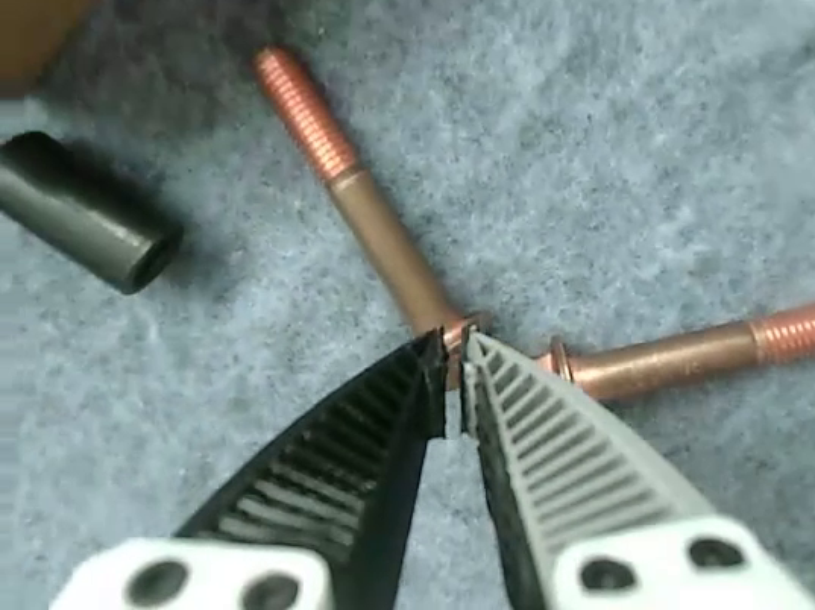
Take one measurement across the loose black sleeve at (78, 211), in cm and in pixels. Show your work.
Physical size ~ 1.8 cm
Endpoints: (54, 248), (106, 172)
Size in pixels = sqrt((106 - 54)**2 + (248 - 172)**2) = 92 px
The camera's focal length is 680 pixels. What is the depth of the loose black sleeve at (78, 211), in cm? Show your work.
Depth = focal length * physical size / size in pixels = 680 * 1.8 / 92 = 13.3 cm
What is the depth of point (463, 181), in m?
0.138
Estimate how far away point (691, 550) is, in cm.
7.6
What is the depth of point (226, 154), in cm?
14.2
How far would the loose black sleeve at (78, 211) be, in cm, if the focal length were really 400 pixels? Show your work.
Depth = focal length * physical size / size in pixels = 400 * 1.8 / 92 = 7.8 cm
